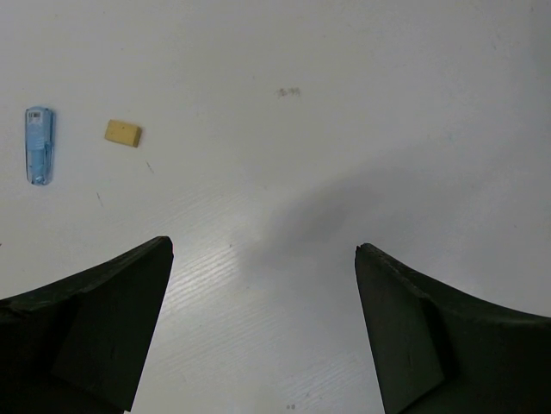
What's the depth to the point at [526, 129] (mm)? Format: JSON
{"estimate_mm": 376}

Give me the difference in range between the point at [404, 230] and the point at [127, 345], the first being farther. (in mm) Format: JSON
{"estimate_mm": 257}

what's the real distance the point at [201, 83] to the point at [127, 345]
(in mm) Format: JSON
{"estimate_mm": 328}

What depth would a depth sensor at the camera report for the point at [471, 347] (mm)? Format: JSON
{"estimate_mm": 61}

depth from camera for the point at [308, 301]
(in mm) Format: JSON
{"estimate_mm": 359}

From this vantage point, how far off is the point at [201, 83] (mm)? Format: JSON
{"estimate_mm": 377}

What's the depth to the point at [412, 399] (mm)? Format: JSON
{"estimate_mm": 87}

